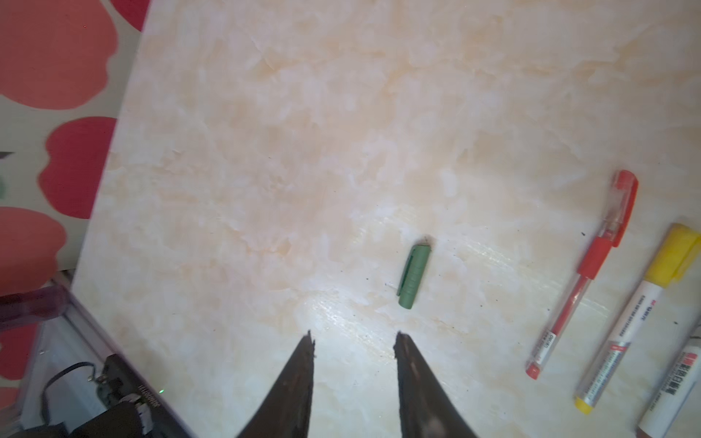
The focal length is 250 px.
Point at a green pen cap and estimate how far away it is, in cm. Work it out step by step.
Position in the image: (420, 253)
Edges: (402, 306), (422, 244)
Size in pixels = √((422 − 402)² + (306 − 244)²) = 65 px
Physical size ≈ 5.7 cm
Distance from the camera = focal length × physical size / size in pixels = 250 × 5.7 / 65 = 21.9 cm
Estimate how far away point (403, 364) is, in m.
0.079
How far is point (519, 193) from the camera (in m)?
0.205
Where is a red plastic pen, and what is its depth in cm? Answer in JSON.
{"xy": [624, 189], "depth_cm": 18.0}
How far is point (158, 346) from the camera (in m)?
0.351
